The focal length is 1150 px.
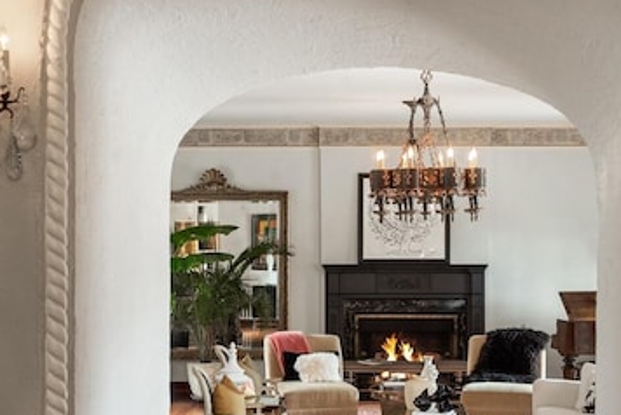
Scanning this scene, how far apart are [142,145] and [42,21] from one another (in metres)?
0.98

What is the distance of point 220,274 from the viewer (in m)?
11.6

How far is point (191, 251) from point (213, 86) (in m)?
7.79

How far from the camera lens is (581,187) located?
38.6ft

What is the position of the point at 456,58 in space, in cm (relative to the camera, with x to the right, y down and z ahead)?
(54, -55, 424)

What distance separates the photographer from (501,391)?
9.68 m

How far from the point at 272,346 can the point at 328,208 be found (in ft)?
6.38

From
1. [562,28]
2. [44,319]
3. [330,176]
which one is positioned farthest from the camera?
[330,176]

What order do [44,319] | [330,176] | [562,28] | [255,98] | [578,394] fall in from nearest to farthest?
[44,319], [562,28], [578,394], [255,98], [330,176]

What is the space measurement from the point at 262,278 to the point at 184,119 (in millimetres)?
7644

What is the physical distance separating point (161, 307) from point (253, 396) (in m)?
4.27

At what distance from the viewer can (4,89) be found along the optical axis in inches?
118

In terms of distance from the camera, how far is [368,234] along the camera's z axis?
11891 millimetres

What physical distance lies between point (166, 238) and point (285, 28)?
0.97 meters

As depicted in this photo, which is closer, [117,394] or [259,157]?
[117,394]

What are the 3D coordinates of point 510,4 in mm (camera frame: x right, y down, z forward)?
(616, -627, 3534)

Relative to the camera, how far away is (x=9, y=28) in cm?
302

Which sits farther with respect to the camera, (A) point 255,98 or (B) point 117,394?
(A) point 255,98

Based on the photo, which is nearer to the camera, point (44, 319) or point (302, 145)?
point (44, 319)

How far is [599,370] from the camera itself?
13.7ft

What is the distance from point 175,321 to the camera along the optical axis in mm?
11792

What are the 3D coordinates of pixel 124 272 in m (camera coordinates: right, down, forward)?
(-0.58, 0.21, 3.68)

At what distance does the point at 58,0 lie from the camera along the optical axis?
9.90 feet
